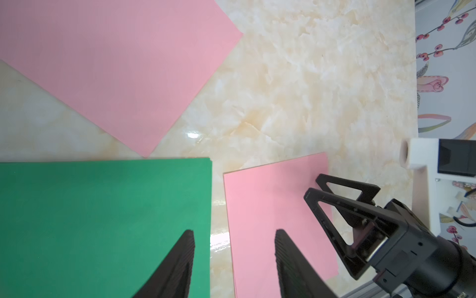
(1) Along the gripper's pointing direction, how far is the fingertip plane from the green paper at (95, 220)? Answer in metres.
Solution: 0.042
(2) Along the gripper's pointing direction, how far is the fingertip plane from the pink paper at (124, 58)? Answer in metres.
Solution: 0.120
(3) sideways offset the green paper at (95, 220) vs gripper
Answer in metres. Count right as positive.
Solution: -0.126
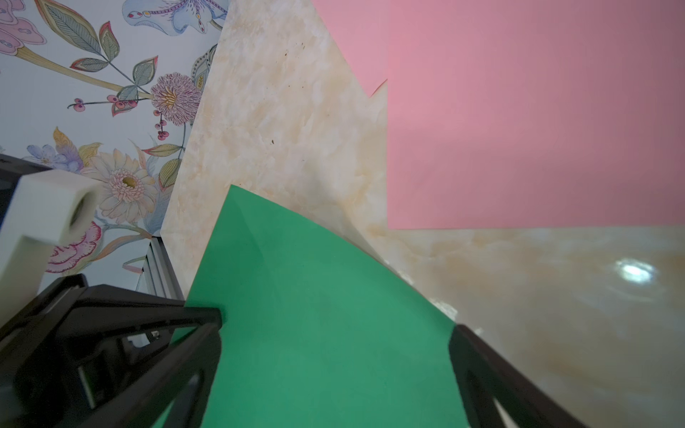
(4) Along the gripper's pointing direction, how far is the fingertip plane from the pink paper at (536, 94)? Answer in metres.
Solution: 0.063
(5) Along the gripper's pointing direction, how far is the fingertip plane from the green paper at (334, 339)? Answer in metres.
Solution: 0.045
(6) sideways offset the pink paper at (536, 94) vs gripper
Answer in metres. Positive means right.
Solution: 0.096
